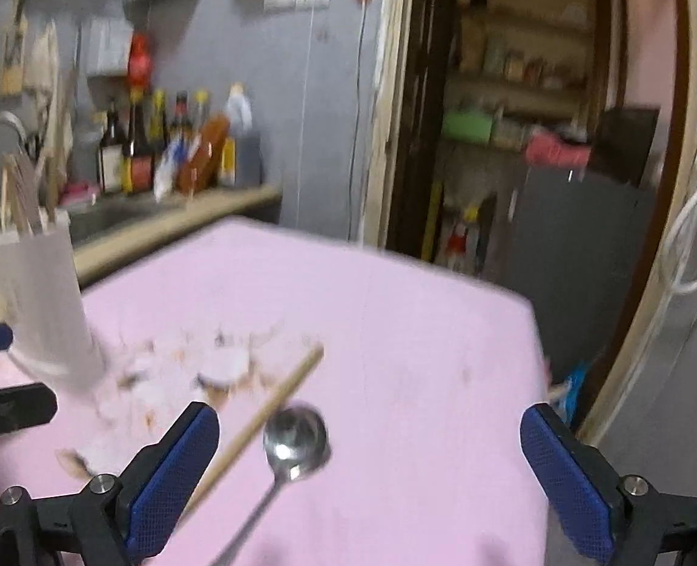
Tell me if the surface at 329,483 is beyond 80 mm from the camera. yes
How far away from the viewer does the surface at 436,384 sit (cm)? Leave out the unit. 27.9
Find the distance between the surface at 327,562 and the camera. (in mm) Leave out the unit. 145
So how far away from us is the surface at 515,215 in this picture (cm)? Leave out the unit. 106.2
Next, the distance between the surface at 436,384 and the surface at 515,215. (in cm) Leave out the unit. 94.7
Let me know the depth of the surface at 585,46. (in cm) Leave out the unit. 140.3
